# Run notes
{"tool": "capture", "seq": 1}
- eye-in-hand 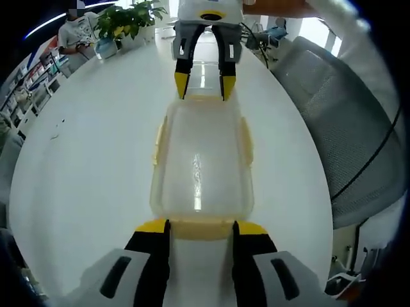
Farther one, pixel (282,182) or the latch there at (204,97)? Of pixel (282,182) and the latch there at (204,97), the one farther from the camera is the latch there at (204,97).
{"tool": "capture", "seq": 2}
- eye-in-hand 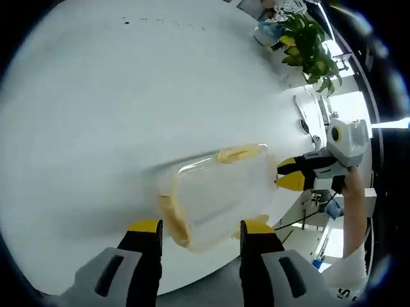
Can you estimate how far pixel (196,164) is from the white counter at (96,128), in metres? The segment joining the white counter at (96,128) and pixel (196,164) has a length of 0.161 meters.
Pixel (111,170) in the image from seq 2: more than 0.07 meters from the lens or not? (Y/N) Y
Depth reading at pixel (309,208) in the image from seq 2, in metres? Pixel (309,208) in the image from seq 2 sits 2.233 meters from the camera.
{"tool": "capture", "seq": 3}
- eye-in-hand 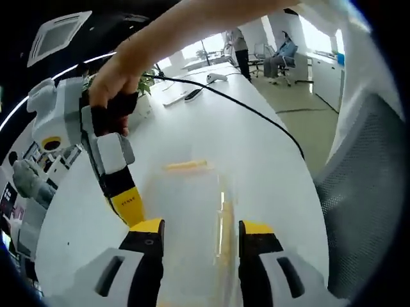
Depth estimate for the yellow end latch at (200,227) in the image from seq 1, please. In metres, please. The yellow end latch at (200,227) in the image from seq 1 lies at roughly 0.119 meters from the camera.
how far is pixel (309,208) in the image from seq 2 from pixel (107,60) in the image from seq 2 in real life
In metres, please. The 3D distance between pixel (107,60) in the image from seq 2 and pixel (309,208) in the image from seq 2 comes to 3.612 meters.
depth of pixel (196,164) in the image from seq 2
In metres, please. From the lens, pixel (196,164) in the image from seq 2 is about 0.212 meters away.
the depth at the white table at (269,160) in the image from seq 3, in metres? The distance from the camera to the white table at (269,160) in the image from seq 3 is 0.226 meters.
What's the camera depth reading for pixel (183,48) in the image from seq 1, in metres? The distance from the camera to pixel (183,48) in the image from seq 1 is 0.140 meters.
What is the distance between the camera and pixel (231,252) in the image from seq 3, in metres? Looking through the camera, pixel (231,252) in the image from seq 3 is about 0.141 meters away.
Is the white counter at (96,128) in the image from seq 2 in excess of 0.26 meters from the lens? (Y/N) N
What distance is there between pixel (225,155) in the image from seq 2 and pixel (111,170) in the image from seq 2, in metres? From pixel (225,155) in the image from seq 2 to pixel (111,170) in the image from seq 2 it is 0.145 meters.
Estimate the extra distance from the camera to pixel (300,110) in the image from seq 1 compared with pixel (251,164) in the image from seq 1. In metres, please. The difference in camera distance, pixel (300,110) in the image from seq 1 minus pixel (251,164) in the image from seq 1, is 0.084 meters.
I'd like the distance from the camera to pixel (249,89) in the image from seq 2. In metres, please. Looking through the camera, pixel (249,89) in the image from seq 2 is about 0.303 meters away.
